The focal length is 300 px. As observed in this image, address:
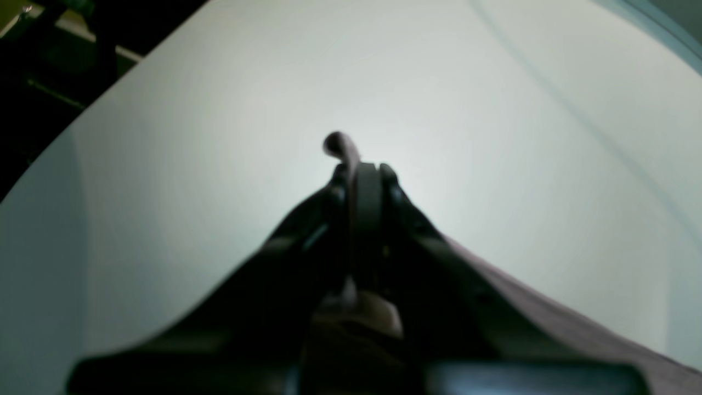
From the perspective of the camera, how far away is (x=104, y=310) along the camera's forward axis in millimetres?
162

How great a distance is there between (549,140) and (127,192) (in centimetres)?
35.3

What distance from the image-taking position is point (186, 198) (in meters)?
0.200

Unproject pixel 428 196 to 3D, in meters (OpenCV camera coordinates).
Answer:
(0.056, -0.003, 0.233)

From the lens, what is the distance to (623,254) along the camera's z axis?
236 millimetres

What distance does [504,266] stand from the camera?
0.214 meters

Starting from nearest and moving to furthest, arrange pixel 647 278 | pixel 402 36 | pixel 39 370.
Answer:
pixel 39 370
pixel 647 278
pixel 402 36

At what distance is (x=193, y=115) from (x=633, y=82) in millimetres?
481

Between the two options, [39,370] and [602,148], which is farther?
[602,148]

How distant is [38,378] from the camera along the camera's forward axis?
144mm

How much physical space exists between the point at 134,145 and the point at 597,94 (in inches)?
17.75

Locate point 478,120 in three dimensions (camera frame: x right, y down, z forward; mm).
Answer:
(115, -75, 281)

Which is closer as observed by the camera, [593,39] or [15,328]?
[15,328]

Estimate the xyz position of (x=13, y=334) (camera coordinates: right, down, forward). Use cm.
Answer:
(-17.9, 7.0, 15.0)

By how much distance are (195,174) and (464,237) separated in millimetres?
199

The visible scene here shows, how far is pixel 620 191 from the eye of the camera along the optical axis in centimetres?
26.8

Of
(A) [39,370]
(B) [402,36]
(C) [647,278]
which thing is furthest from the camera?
(B) [402,36]

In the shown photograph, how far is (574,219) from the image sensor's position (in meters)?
0.245

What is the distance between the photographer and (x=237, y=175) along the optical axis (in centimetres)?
21.4

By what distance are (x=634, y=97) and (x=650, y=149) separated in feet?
0.252

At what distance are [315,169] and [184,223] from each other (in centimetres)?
9.5

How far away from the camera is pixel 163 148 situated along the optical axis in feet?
0.703
